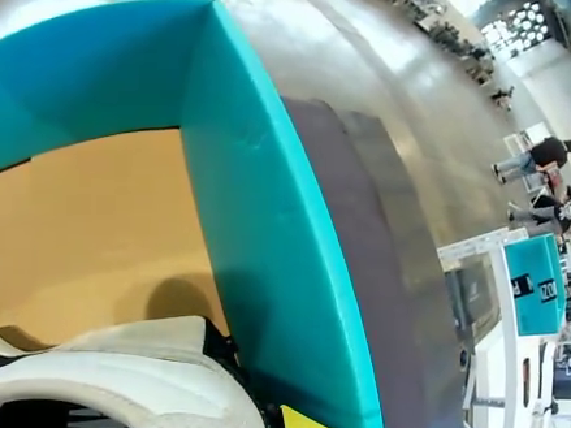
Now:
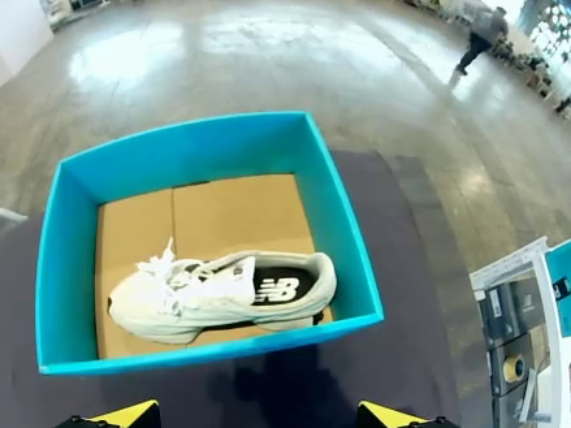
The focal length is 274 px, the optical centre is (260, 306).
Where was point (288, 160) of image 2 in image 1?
[170, 101]
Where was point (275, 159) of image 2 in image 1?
[146, 99]
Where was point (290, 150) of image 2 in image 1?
[176, 79]
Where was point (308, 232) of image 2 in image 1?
[203, 244]
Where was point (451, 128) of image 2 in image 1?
[385, 99]
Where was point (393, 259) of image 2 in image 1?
[358, 281]
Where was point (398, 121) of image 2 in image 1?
[327, 87]
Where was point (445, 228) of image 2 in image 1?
[422, 222]
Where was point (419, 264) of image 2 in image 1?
[394, 284]
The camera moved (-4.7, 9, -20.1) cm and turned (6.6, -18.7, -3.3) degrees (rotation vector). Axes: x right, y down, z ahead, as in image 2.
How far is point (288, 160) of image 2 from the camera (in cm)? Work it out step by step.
Same point in image 1: (170, 101)
Lens distortion: too large to triangulate
Depth: about 40.0 cm
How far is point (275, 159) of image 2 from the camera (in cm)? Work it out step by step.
Same point in image 1: (146, 99)
Lens distortion: too large to triangulate
Depth: about 39.5 cm
